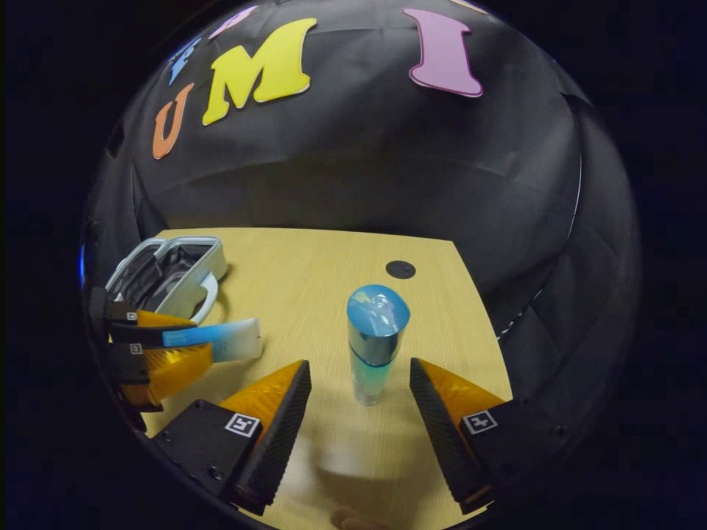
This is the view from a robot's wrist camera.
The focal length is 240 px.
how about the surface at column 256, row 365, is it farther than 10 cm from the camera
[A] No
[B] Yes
[B]
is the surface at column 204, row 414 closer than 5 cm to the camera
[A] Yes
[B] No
[B]
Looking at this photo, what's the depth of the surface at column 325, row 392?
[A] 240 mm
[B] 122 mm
[A]
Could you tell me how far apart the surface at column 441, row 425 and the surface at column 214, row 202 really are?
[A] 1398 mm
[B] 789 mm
[B]
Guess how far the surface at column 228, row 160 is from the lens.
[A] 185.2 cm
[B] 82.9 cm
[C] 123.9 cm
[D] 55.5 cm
[D]
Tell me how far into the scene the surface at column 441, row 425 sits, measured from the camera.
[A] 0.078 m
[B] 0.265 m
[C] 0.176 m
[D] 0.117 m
[A]
